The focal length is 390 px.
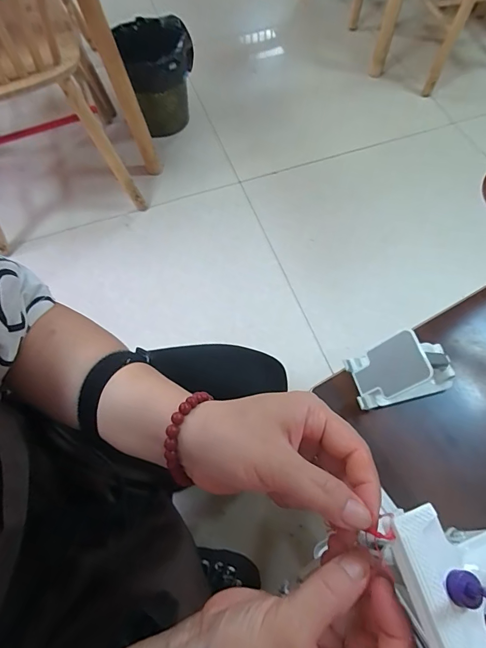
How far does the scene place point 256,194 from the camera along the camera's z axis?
1.211 m

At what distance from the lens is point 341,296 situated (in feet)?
3.377

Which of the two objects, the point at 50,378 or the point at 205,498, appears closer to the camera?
the point at 50,378

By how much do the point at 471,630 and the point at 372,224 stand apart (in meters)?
1.080

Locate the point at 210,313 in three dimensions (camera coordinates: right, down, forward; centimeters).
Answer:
(-8.6, -2.8, 101.3)

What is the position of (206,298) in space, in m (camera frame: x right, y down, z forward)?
(-0.097, -0.069, 1.035)

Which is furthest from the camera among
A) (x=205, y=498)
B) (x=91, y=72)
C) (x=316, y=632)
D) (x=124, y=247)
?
(x=91, y=72)

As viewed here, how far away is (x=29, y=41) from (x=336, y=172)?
2.853 ft

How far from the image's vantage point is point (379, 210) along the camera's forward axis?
1.147 meters

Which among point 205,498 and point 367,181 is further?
point 367,181

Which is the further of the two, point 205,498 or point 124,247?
point 124,247

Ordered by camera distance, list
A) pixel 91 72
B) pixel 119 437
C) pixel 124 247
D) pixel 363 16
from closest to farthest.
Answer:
1. pixel 119 437
2. pixel 124 247
3. pixel 91 72
4. pixel 363 16

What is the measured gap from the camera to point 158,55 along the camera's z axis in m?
1.152

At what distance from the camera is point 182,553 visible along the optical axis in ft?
1.429

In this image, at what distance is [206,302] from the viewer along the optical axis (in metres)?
1.029

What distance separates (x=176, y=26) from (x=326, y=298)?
3.155 feet

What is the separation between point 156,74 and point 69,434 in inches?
44.40

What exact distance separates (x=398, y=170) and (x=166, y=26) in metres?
0.851

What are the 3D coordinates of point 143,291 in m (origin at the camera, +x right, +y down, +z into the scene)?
(-0.269, -0.087, 1.042)

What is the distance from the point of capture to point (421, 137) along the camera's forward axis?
1.309m

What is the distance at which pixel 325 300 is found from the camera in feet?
3.353

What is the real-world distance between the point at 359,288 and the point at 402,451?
25.11 inches

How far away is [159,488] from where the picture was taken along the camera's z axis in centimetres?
49.5
